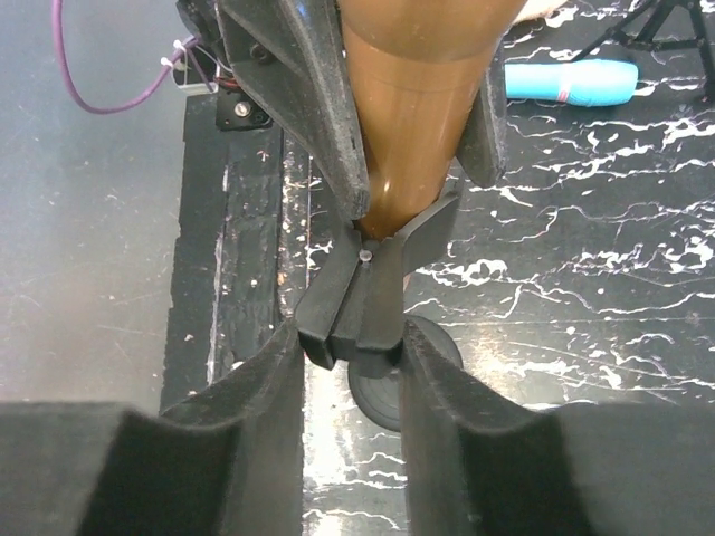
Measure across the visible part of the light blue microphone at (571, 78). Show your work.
Real size ≈ 4.0 cm
Edge pixels: (571, 62), (572, 104)
Size in pixels = √((572 − 571)² + (104 − 62)²) = 42 px
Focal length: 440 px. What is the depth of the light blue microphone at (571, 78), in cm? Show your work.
Distance from the camera = focal length × real size ÷ size in pixels = 440 × 4.0 ÷ 42 = 41.9 cm
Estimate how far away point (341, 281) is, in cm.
13.6
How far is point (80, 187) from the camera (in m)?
0.536
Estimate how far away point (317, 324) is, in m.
0.128
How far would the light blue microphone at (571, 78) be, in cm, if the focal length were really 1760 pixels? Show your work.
Distance from the camera = focal length × real size ÷ size in pixels = 1760 × 4.0 ÷ 42 = 167.6 cm
